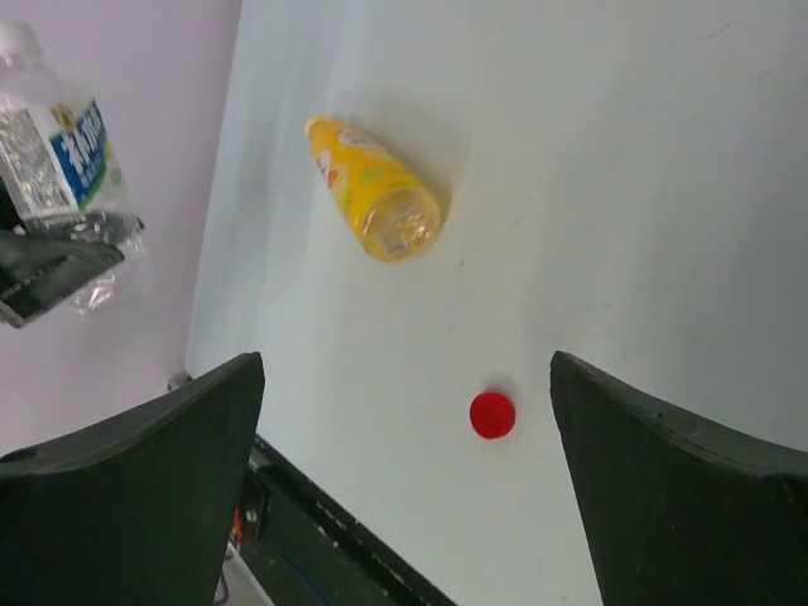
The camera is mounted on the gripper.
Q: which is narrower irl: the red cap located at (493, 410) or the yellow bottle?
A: The red cap
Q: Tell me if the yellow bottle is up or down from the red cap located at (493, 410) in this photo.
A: Up
